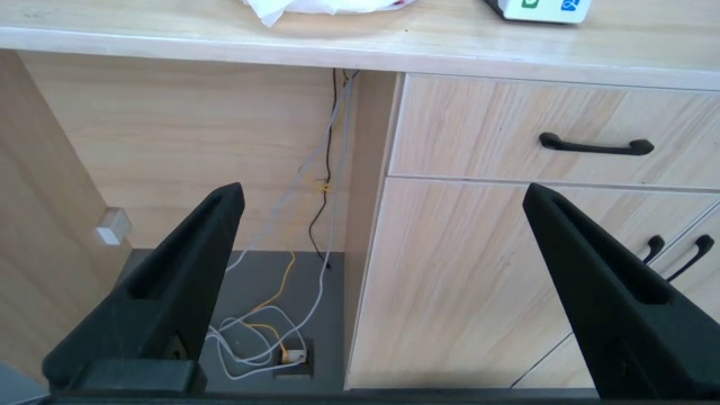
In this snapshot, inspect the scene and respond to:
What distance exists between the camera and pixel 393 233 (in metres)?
0.529

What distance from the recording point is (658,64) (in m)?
0.377

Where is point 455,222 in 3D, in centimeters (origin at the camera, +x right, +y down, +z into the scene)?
(12.7, 1.5, 51.6)

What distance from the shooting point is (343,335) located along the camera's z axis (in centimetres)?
115.2

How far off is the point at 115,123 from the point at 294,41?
82.2 centimetres

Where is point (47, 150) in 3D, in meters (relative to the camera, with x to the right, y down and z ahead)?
(-0.753, -0.147, 0.919)

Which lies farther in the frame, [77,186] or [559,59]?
[77,186]

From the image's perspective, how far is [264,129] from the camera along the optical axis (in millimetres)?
973

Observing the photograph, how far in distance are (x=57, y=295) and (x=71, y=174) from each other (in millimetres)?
310

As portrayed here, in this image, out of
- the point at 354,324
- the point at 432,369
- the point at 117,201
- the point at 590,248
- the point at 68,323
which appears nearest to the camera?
the point at 590,248

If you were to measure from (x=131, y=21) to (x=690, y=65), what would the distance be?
0.538 meters

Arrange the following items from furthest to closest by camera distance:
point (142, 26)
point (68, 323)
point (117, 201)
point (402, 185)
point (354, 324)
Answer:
1. point (117, 201)
2. point (68, 323)
3. point (354, 324)
4. point (402, 185)
5. point (142, 26)

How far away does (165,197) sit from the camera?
44.87 inches

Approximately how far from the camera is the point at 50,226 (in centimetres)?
93.4

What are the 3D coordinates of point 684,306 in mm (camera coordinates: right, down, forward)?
(68, 20, 81)

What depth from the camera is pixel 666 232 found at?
0.544 meters

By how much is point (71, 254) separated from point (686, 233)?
131.5cm

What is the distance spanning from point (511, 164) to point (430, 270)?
225 mm

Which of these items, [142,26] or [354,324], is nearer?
[142,26]

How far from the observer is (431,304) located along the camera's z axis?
2.229 ft

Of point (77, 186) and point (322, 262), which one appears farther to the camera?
point (322, 262)

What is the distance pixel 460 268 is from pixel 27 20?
22.77 inches

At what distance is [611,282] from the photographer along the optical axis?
0.087 metres
